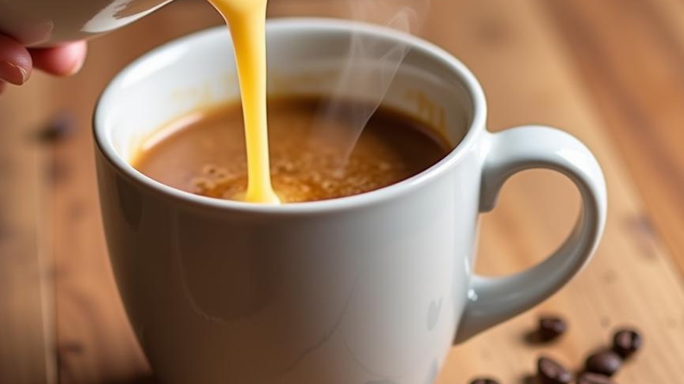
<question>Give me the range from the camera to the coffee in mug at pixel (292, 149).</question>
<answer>Looks like 18.6 inches.</answer>
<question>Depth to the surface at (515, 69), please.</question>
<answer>23.9 inches or so.</answer>
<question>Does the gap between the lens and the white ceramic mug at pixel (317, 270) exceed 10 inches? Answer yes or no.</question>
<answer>yes</answer>
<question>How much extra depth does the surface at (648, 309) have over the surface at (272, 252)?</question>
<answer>Roughly 3.3 inches.</answer>
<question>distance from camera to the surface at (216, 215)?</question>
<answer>15.6 inches, roughly.</answer>
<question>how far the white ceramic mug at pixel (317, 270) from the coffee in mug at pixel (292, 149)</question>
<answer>It comes to 3.0 inches.</answer>
